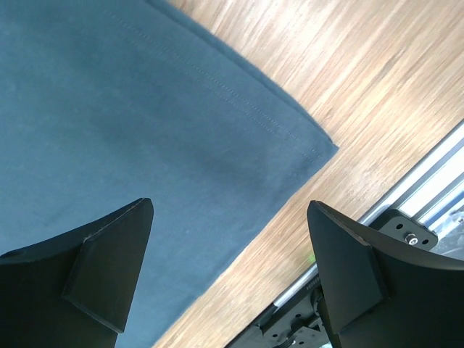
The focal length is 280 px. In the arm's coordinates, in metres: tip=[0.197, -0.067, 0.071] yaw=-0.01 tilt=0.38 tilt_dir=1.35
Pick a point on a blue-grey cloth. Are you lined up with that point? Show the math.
Blue-grey cloth: pixel (127, 105)
Spot straight below the gripper: (222, 157)
Offset right in the image ≈ -0.059 m
Offset up in the image ≈ 0.039 m
Image right, in the arm's axes = (cos(yaw), sin(yaw)) = (cos(-0.01), sin(-0.01)) = (1.000, -0.010)
Image up, in the arm's axes = (-sin(yaw), cos(yaw)) = (0.010, 1.000)
Move = offset right × image right + offset up × image up = -0.059 × (1.000, -0.010) + 0.039 × (0.010, 1.000) = (-0.059, 0.040) m
Goal = tip + move = (0.197, -0.067) + (-0.059, 0.040) = (0.138, -0.027) m
Distance to move = √((-0.059)² + 0.040²) = 0.071 m
Lined up (within 0.02 m)? 0.071 ≥ 0.02, so no
